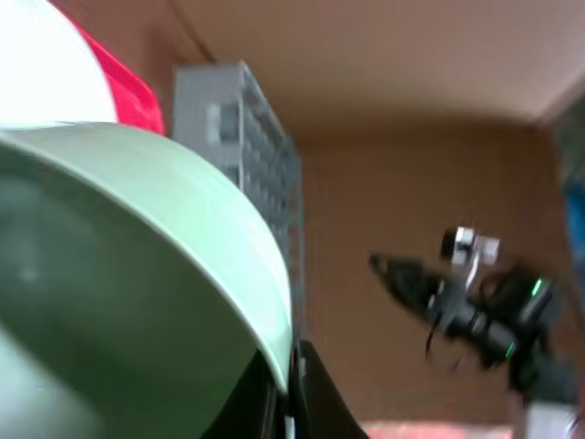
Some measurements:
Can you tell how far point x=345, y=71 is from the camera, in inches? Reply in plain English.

That's 28.3 inches.

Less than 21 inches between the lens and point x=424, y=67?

No

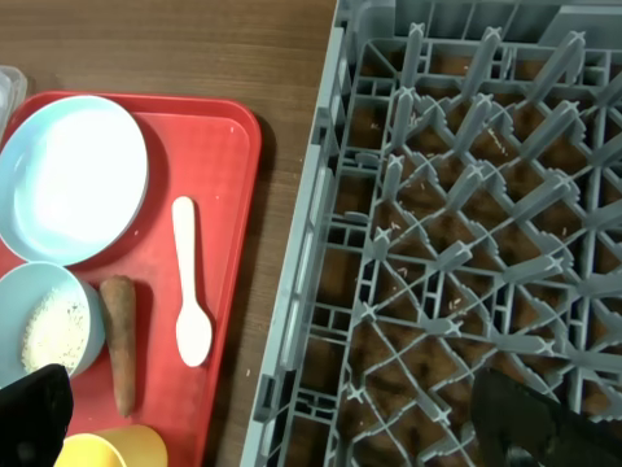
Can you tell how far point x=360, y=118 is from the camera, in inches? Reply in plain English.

That's 15.6 inches.

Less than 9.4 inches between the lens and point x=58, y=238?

No

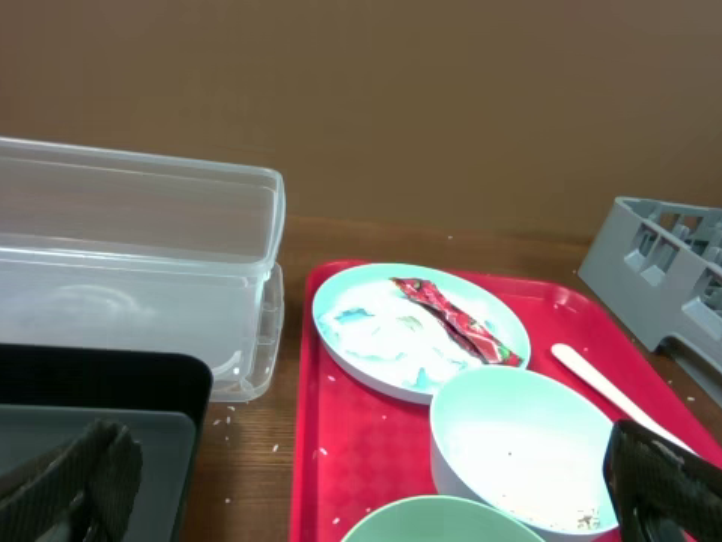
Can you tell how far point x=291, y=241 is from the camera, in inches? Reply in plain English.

That's 21.8 inches.

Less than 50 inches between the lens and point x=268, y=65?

Yes

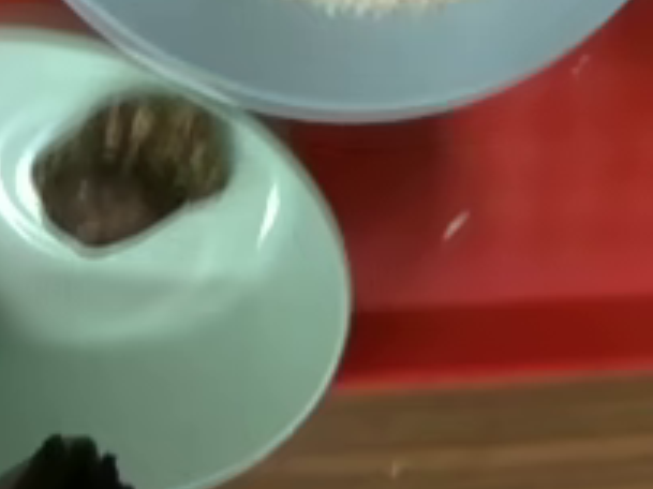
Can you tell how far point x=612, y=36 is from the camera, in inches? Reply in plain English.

That's 9.1 inches.

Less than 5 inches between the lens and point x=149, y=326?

No

